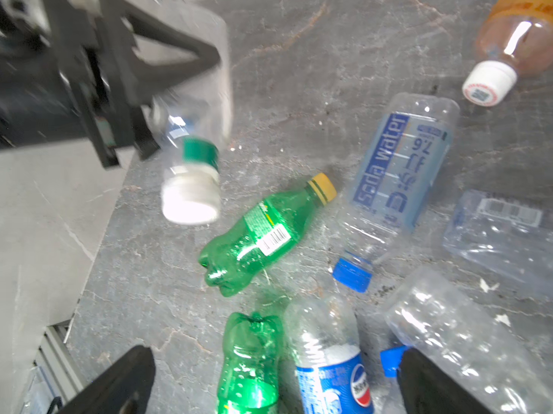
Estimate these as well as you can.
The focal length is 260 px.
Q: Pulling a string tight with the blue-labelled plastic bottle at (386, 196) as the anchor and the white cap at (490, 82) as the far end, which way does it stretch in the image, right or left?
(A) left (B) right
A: B
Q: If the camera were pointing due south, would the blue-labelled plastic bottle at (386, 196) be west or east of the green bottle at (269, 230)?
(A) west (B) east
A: A
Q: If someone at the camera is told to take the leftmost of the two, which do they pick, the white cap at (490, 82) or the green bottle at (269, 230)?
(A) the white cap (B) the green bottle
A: B
